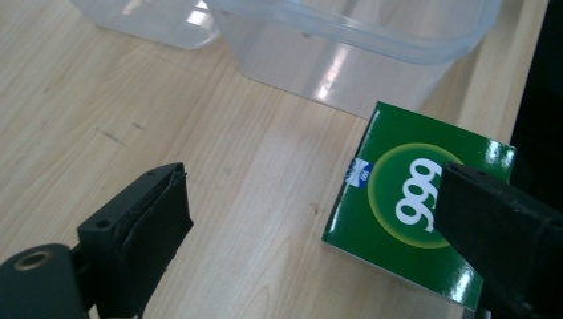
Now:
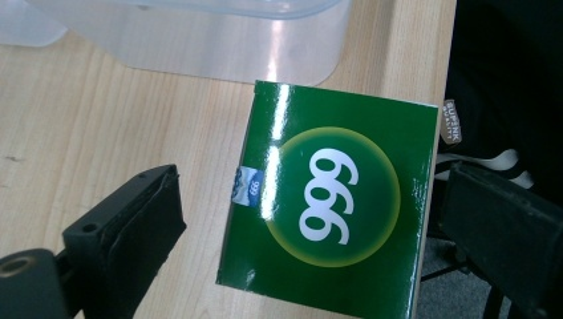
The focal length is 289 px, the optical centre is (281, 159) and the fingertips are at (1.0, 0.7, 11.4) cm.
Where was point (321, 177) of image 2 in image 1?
[418, 178]
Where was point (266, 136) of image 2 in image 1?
[379, 140]
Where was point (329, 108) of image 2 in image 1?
[431, 131]
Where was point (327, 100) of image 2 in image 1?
[430, 125]
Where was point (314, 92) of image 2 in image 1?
[421, 118]
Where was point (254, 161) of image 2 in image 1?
[367, 156]
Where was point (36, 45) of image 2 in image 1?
[181, 46]
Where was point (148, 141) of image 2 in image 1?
[248, 136]
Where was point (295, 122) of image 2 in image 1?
[403, 135]
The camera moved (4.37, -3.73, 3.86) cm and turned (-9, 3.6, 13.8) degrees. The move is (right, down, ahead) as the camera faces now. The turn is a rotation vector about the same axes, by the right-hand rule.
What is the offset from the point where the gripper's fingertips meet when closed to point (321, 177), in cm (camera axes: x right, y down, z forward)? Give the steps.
Same point in image 1: (418, 178)
Lens distortion: small
With the camera's turn undone = (418, 178) rotated by (9, -3.6, -13.8) degrees = (393, 102)
Shift in y = 102 - 177 = -75 px
Pixels from centre = 102 - 159 = -57 px
Depth = (focal length · move down - pixels from centre · move ahead) / shift = (289 · (-3.73) - (-57) · 3.86) / (-75) = (-1077.97 - (-220.02)) / (-75) = -857.95 / (-75) = 11.4 cm
Right of the camera = (x - centre x) · depth / focal length = (321 - 281) · 11.4 / 289 = 1.6 cm
Down from the camera = (y - centre y) · depth / focal length = (177 - 159) · 11.4 / 289 = 0.7 cm
Offset = (right, down, depth) - fingertips = (1.6, 0.7, 11.4) - (1.0, 0.7, 11.4) = (0.6, 0.0, 0.0) cm
Between the fingers? yes
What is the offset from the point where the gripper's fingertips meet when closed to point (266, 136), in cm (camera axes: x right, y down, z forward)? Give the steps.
Same point in image 1: (379, 140)
Lens distortion: small
With the camera's turn undone = (379, 140) rotated by (9, -3.6, -13.8) degrees = (349, 74)
Shift in x = 349 - 266 = 83 px
Pixels from centre = 349 - 281 = 68 px
Depth = (focal length · move right - pixels from centre · move ahead) / shift = (289 · 4.37 - 68 · 3.86) / 83 = (1262.93 - 262.48) / 83 = 1000.45 / 83 = 12.1 cm
Right of the camera = (x - centre x) · depth / focal length = (266 - 281) · 12.1 / 289 = -0.6 cm
Down from the camera = (y - centre y) · depth / focal length = (136 - 159) · 12.1 / 289 = -1.0 cm
Offset = (right, down, depth) - fingertips = (-0.6, -1.0, 12.1) - (1.0, 0.7, 11.4) = (-1.6, -1.7, 0.7) cm
Between the fingers? maybe
